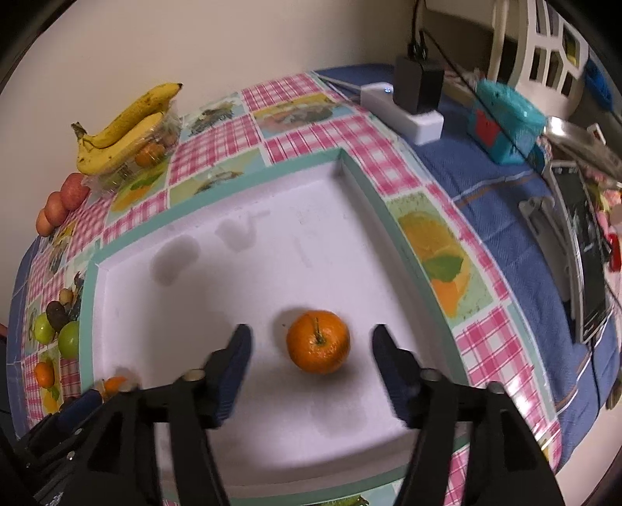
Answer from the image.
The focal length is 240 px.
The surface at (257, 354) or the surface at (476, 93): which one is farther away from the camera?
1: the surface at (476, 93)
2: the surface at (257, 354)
1
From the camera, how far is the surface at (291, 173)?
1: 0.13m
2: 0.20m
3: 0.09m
2
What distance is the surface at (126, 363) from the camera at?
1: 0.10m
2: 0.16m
2
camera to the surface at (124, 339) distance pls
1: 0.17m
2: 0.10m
1
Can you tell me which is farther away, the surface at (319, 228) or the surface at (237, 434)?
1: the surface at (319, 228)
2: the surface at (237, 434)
1
